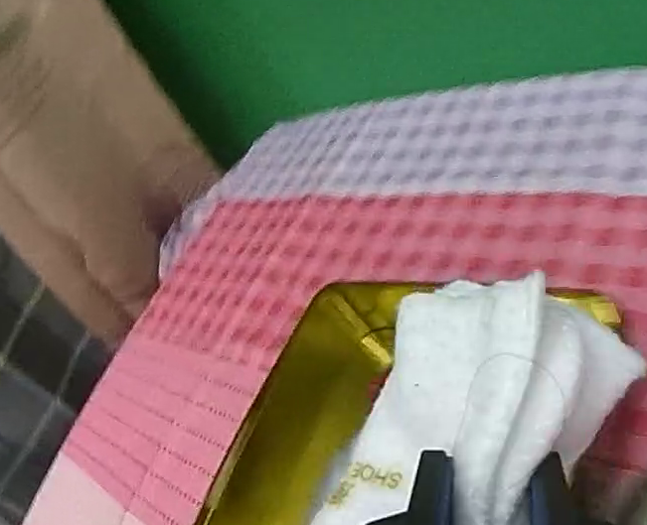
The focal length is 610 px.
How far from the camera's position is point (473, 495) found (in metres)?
0.110

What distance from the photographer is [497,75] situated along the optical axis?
0.490 m

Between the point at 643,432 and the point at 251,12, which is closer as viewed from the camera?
the point at 643,432

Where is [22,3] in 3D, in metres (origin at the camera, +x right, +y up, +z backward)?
(-0.348, 0.279, -0.569)

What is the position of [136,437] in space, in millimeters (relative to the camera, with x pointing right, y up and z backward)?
(-154, -133, -457)

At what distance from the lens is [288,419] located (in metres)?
0.326

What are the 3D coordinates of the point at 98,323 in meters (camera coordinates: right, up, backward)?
(-0.291, -0.071, -0.739)

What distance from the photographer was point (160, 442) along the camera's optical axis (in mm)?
433

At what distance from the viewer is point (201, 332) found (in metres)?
0.496

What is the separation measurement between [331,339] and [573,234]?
6.03 inches

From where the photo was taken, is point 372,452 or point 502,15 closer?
point 372,452

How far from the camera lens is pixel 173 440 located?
1.395 ft

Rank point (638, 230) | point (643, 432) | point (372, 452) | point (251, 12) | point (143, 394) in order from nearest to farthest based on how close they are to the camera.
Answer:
1. point (372, 452)
2. point (643, 432)
3. point (638, 230)
4. point (143, 394)
5. point (251, 12)

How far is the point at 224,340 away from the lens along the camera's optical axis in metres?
0.468

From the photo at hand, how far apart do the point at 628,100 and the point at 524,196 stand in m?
0.107

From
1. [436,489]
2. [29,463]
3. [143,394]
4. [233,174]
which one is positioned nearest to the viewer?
[436,489]

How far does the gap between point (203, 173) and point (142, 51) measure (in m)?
0.197

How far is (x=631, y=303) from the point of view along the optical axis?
0.277m

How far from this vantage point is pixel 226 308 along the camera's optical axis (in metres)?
0.497

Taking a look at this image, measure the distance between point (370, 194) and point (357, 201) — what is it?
1.2 centimetres

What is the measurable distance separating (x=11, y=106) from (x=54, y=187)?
0.105 m

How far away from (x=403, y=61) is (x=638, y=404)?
0.399 metres

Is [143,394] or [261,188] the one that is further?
[261,188]
